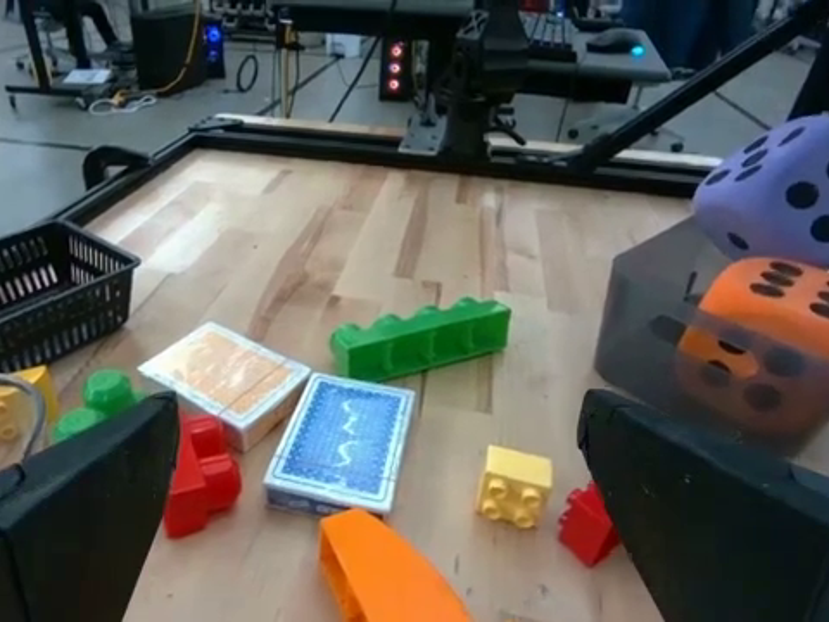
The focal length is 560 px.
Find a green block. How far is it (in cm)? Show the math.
Position in the image: (387, 351)
Opposite edges: (416, 311), (429, 369)
Size in the image = √((429 − 416)² + (369 − 311)²) = 59 px
Physical size ≈ 4.0 cm
Distance from the camera = focal length × physical size ÷ size in the image = 560 × 4.0 ÷ 59 = 38.0 cm
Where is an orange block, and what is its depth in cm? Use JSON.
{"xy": [387, 586], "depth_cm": 22.1}
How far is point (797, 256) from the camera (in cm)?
34.3
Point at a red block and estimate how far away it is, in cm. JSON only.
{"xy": [202, 493], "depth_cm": 26.6}
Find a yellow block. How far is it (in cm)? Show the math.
Position in the image: (513, 489)
Opposite edges: (507, 521), (522, 453)
Size in the image = √((522 − 507)² + (521 − 453)²) = 70 px
Physical size ≈ 3.5 cm
Distance from the camera = focal length × physical size ÷ size in the image = 560 × 3.5 ÷ 70 = 28.0 cm
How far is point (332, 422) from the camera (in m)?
0.32
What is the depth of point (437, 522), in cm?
28.4
